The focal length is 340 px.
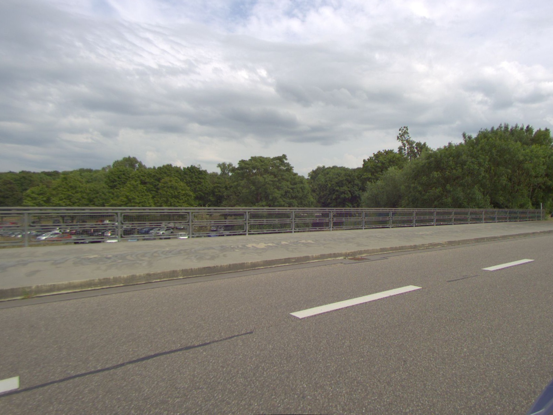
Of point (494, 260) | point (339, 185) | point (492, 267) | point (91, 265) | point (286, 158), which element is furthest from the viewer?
point (339, 185)

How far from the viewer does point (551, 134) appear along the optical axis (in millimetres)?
30884

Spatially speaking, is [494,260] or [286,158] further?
[286,158]

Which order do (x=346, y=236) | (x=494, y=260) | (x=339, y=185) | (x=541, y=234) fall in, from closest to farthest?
(x=494, y=260)
(x=346, y=236)
(x=541, y=234)
(x=339, y=185)

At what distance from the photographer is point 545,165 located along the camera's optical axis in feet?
88.2

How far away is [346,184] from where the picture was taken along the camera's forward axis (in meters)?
73.5

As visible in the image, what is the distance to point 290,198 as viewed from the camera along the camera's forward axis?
60325mm

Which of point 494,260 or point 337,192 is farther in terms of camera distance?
point 337,192

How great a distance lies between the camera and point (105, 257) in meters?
8.38

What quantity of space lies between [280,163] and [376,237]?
5172 cm

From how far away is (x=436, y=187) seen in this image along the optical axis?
30.0 metres

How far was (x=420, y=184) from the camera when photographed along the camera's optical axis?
29.1 metres

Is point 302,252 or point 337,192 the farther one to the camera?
point 337,192

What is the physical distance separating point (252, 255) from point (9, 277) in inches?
190

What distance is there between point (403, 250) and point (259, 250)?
16.8 ft

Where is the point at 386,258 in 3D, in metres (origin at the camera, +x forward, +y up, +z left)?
(9.89, -1.43, -3.21)

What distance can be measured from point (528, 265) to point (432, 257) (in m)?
2.39

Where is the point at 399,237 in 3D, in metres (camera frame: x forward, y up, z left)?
(13.88, -1.17, -5.07)

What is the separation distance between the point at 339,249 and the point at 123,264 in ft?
19.2

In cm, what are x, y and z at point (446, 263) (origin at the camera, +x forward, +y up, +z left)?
(896, -142, -452)

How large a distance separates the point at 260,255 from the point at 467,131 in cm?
3107

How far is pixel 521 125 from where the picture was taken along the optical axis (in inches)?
1377

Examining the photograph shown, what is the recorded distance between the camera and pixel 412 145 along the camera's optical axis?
51017mm
